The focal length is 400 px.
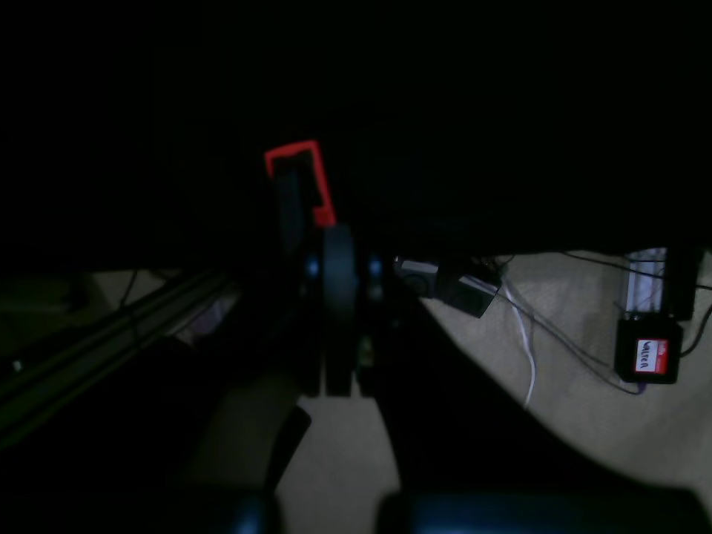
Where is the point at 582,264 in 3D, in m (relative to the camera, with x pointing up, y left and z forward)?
(0.006, -0.510, 0.940)

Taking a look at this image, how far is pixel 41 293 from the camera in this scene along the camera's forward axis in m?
1.09

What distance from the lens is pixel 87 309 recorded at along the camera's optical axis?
116.8 cm

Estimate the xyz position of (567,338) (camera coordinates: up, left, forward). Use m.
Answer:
(-0.171, -0.503, 0.992)

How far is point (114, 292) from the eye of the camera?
1158 mm

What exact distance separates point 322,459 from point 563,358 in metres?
0.75

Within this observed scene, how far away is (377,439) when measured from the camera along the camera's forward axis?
3.885 feet

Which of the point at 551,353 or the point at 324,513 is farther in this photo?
the point at 324,513

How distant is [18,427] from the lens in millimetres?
375

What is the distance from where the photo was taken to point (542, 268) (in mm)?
962

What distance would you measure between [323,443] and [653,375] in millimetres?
861

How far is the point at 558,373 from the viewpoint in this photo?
1.02 meters

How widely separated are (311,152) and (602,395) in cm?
108.7

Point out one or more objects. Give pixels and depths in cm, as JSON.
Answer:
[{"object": "red clamp", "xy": [305, 174], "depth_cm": 19.6}]

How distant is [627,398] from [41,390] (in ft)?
3.83

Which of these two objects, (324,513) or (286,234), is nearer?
(286,234)

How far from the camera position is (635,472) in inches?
41.24

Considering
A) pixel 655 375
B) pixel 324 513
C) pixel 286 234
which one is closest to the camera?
pixel 286 234
